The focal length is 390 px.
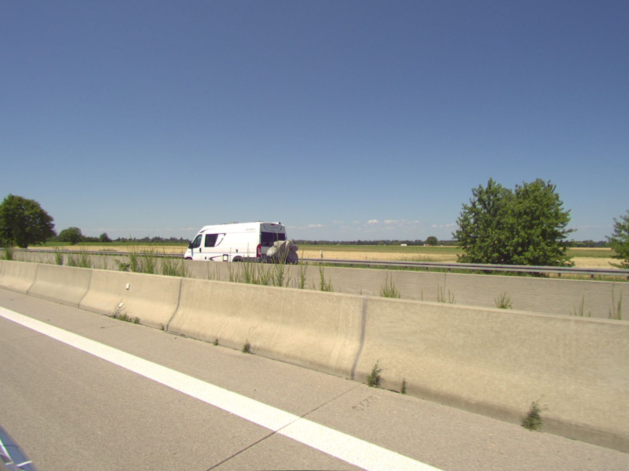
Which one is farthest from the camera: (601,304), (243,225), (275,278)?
(243,225)

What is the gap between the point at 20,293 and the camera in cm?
1077

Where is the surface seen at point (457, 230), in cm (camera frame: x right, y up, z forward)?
(966, 30, 2683)

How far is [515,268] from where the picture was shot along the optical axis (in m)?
20.7

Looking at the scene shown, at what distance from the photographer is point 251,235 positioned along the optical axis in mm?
18073

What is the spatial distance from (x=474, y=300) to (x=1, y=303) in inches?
400

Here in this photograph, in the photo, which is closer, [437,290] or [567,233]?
[437,290]

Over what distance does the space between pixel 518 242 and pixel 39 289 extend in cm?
2398

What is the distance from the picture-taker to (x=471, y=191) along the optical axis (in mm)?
25718

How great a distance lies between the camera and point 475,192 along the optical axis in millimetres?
25845

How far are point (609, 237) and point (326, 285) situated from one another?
2229cm

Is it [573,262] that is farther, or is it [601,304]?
[573,262]

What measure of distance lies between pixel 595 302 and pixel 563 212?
22.8 metres

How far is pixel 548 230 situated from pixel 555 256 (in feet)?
5.05

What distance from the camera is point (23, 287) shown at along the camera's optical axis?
35.6 ft

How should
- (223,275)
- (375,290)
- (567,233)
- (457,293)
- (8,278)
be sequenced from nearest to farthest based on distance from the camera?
(457,293)
(375,290)
(223,275)
(8,278)
(567,233)

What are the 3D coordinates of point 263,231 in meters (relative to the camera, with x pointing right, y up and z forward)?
(-2.32, 0.17, 17.59)

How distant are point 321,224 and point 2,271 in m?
11.6

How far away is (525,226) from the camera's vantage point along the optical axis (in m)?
23.9

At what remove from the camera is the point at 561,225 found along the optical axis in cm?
2371

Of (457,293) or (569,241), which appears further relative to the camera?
(569,241)

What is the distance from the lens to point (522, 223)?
24050 mm

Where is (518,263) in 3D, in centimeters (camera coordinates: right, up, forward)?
(1206, -161, 2360)
